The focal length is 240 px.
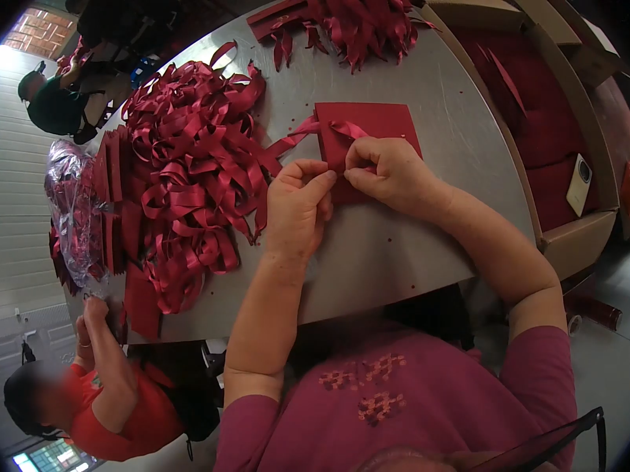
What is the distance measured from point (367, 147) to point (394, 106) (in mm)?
129

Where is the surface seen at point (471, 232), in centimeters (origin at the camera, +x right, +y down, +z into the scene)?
(16.9, -0.6, 22.3)

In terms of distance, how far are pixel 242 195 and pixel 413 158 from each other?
0.255 m

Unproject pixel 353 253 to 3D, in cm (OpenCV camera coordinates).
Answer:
(5.7, 2.6, 35.6)

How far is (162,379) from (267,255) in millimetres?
679

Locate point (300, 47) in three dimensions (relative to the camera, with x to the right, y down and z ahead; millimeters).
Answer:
(-25, -354, 350)

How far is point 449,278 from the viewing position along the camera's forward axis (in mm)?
304

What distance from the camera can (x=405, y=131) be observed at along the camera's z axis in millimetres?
303

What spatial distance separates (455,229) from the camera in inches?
9.04

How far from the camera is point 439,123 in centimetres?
29.9

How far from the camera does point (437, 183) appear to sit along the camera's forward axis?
0.225 meters

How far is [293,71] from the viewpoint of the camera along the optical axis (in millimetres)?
353

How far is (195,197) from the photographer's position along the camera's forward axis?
34.1 centimetres

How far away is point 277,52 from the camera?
348 millimetres

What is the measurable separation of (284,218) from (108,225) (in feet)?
1.507

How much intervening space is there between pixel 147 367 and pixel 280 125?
79.0cm

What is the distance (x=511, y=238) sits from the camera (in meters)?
0.211
